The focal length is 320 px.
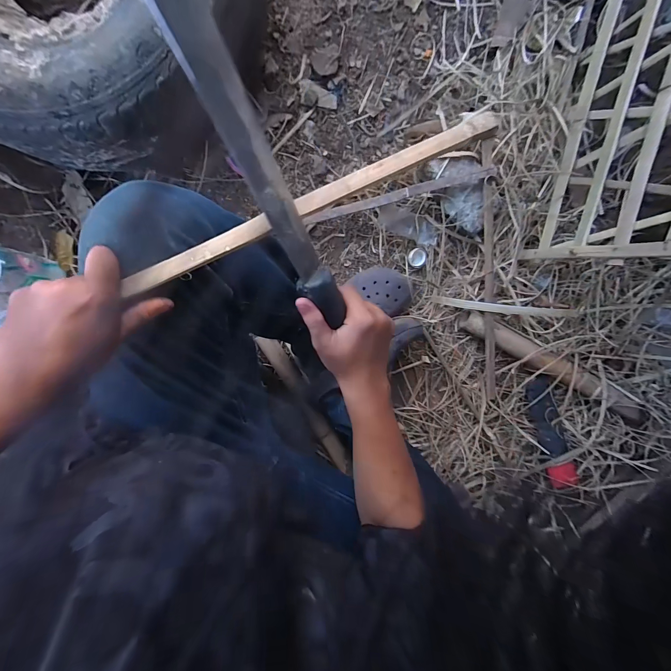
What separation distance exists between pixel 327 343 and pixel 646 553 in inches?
34.09

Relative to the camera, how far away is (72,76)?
403mm

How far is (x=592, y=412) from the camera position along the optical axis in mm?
729

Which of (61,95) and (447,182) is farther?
(447,182)

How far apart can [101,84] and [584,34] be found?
80.4cm

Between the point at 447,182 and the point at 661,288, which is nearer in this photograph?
the point at 447,182

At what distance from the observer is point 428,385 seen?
73.7cm

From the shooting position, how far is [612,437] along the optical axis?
0.725m

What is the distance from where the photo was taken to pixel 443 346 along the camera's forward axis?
0.718 meters

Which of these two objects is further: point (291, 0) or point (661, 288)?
point (661, 288)

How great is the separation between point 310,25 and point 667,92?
58.0cm

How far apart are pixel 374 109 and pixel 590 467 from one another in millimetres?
901

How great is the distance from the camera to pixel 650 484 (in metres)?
0.701

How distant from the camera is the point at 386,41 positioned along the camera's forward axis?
605 millimetres

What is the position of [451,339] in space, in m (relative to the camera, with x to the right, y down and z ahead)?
(0.258, 0.009, 0.712)

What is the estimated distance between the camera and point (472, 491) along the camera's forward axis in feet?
2.528

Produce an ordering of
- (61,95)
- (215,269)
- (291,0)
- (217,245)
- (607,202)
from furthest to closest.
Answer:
(607,202) → (291,0) → (61,95) → (215,269) → (217,245)

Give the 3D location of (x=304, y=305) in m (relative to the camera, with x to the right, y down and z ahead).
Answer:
(-0.029, -0.028, 0.304)

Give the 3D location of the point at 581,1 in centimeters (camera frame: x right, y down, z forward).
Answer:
(44.2, -59.9, 57.3)

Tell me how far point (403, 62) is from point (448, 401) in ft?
2.293

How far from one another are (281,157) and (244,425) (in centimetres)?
50.8

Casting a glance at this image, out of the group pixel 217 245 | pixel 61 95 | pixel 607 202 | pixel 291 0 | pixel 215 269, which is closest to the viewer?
pixel 217 245

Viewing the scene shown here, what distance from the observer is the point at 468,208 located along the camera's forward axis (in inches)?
24.18
